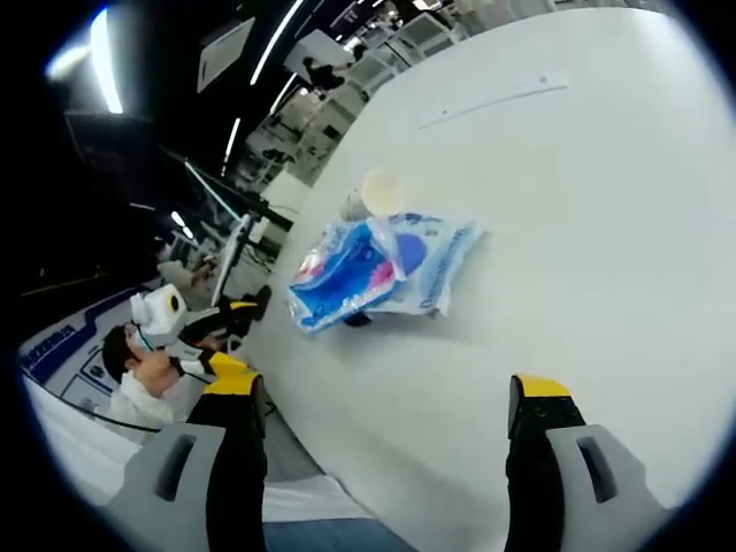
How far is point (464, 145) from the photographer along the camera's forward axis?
297mm

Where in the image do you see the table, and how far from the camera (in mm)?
[575, 207], 155 mm

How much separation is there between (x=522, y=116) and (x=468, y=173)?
12.1cm

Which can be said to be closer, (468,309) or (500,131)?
(468,309)

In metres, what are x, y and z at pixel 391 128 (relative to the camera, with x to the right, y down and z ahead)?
(0.024, -0.340, 0.520)

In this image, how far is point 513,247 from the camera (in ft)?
0.62

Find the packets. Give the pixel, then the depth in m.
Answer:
(368, 270), 0.249 m

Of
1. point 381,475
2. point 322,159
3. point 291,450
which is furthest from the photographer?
point 322,159

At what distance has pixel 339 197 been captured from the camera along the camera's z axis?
528mm

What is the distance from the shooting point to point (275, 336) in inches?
18.14

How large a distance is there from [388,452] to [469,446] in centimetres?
8.2

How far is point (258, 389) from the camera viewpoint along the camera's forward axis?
0.288 feet

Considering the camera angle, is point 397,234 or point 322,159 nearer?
point 397,234

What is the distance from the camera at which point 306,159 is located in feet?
14.06

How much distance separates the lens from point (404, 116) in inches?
19.73

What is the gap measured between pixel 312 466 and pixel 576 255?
36.4 cm

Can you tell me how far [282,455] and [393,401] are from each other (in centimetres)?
19.5

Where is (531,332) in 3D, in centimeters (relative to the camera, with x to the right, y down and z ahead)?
(10.9, 4.7, 14.9)

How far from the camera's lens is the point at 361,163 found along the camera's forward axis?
53.5cm
